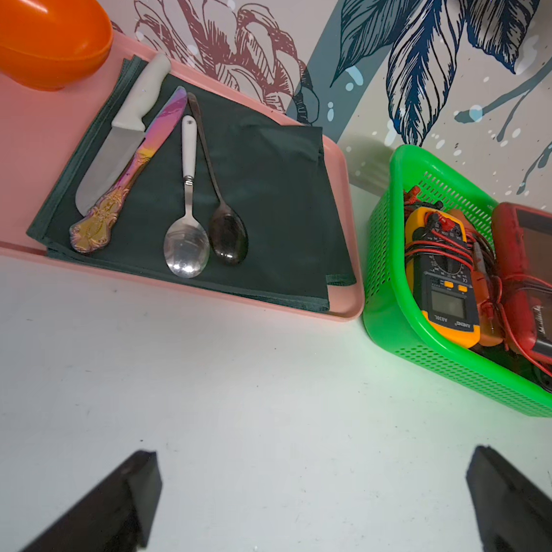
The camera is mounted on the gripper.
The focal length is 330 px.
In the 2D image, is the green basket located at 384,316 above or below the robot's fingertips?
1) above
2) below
1
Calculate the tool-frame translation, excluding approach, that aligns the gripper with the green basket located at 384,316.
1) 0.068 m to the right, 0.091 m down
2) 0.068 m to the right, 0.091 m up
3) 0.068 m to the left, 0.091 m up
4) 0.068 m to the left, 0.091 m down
1
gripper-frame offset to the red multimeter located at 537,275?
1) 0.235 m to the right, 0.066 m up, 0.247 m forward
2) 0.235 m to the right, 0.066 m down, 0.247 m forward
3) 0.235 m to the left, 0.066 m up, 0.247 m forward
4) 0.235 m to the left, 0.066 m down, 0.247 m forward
2
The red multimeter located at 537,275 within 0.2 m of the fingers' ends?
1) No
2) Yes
1
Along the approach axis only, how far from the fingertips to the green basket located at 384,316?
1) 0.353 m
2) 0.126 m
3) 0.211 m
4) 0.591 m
3
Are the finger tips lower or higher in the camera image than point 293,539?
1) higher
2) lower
1
